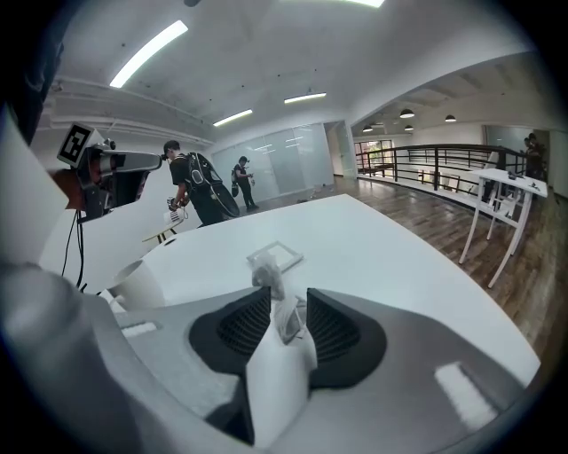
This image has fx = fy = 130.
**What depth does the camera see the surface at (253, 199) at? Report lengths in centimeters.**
478.5 cm

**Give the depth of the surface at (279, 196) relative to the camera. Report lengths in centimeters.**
477.6 cm

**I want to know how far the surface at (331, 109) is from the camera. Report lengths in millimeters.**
3594 mm

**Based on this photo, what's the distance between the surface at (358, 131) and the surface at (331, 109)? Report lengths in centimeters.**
119.4 cm

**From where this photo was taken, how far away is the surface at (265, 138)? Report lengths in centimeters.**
401.5 cm

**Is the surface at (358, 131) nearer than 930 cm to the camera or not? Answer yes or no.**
yes

